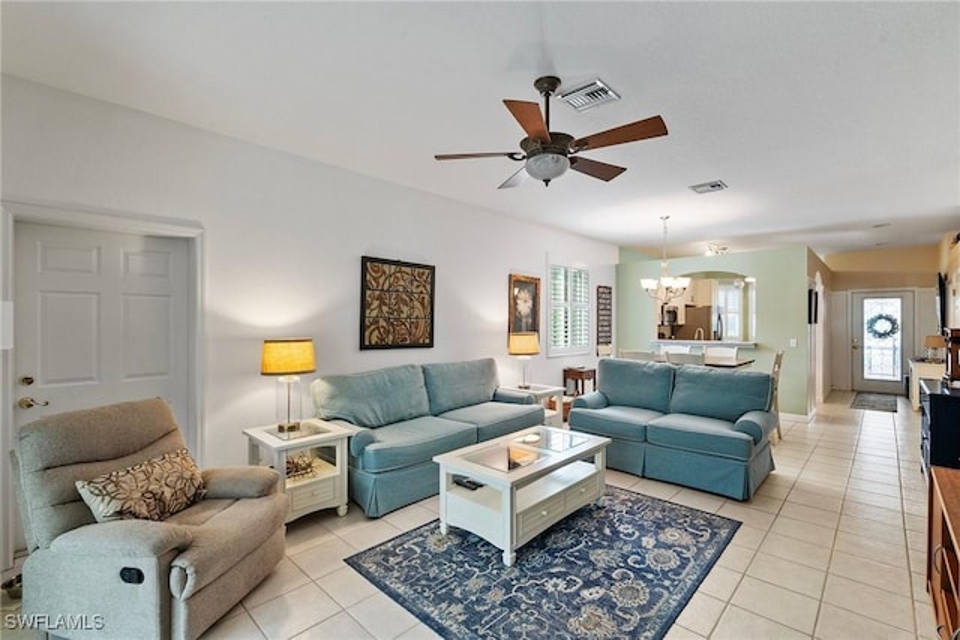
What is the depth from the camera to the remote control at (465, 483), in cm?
300.8
